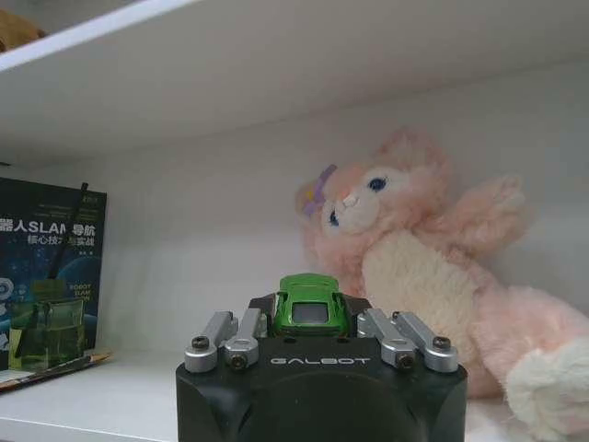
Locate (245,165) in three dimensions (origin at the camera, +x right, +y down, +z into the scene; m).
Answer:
(-0.069, -0.090, 0.552)

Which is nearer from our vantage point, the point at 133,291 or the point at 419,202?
the point at 419,202

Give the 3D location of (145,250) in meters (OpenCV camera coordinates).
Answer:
(-0.247, 0.045, 0.614)

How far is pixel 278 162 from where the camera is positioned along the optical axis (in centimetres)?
53.0

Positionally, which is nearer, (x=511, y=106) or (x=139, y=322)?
(x=511, y=106)

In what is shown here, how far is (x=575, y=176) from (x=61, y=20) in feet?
2.88

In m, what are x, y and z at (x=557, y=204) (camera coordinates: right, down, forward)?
(0.291, -0.021, 0.390)

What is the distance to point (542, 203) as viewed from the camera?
396 mm

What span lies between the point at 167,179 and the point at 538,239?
535mm

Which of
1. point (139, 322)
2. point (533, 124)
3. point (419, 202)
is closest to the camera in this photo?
point (419, 202)

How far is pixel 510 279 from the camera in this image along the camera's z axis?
0.40m

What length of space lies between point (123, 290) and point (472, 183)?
22.37 inches

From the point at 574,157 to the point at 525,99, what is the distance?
84mm

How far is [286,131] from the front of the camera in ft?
1.74

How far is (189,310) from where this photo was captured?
1.857 feet

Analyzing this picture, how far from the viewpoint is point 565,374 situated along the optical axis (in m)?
0.21

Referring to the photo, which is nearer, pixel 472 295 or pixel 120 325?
pixel 472 295

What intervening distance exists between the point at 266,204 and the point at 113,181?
1.040 feet

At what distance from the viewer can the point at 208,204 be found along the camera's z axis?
0.57 metres

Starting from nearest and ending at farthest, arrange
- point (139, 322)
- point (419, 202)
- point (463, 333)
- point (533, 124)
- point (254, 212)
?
point (463, 333) → point (419, 202) → point (533, 124) → point (254, 212) → point (139, 322)

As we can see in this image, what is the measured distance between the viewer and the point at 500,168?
0.42 meters

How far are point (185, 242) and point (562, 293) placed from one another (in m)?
0.50

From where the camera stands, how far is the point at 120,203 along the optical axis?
64.6cm
